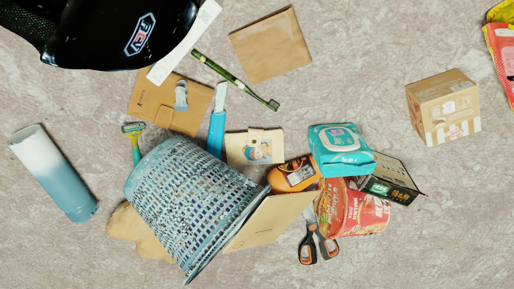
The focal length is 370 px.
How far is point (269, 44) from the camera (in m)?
0.60
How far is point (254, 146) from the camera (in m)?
0.71
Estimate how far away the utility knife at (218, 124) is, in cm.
69.7
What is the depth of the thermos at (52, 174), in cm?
72.4
